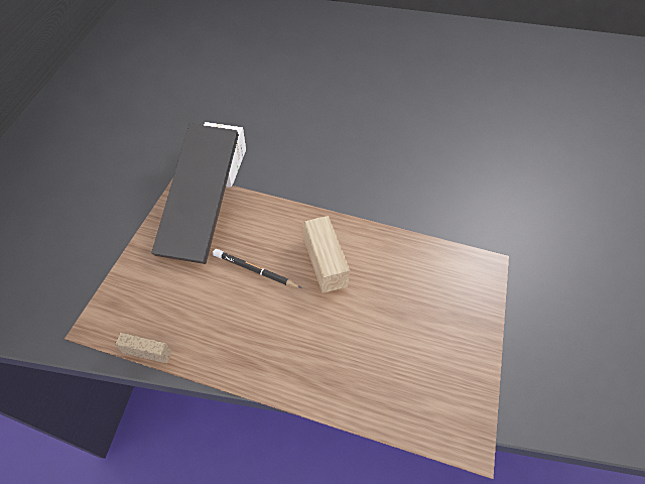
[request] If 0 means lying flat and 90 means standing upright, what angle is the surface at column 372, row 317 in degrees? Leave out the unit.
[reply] 0
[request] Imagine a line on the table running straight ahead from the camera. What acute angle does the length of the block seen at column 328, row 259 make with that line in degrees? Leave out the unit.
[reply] 20
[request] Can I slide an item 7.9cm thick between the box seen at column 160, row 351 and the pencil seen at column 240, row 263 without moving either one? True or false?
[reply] true
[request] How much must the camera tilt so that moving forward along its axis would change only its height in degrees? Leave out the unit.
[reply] 35
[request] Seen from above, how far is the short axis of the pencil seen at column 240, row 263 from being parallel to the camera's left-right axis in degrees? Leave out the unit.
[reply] 69
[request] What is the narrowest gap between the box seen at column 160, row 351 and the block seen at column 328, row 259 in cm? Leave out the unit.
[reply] 18.5
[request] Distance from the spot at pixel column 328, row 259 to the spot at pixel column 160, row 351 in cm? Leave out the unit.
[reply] 20.9
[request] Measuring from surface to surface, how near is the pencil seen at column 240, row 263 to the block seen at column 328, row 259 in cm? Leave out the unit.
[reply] 2.2
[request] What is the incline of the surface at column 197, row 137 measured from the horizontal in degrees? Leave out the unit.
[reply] 18
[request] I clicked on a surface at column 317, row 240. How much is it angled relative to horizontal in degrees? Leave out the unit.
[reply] 1
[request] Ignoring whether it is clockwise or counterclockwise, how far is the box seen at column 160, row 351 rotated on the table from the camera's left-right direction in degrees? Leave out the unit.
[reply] 12
